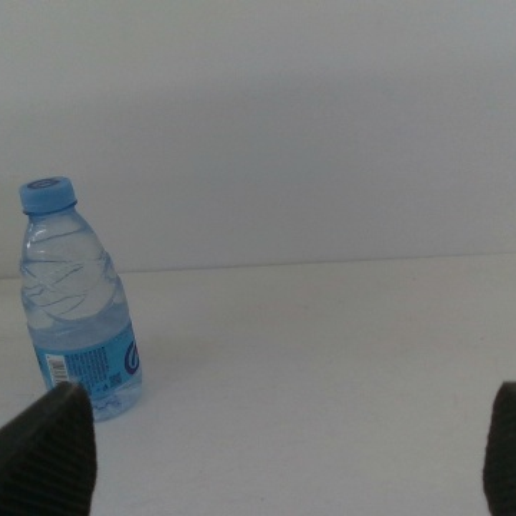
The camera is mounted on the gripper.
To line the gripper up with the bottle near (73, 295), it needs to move 122 millimeters left.
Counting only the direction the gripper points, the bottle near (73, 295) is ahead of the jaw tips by 271 millimeters.
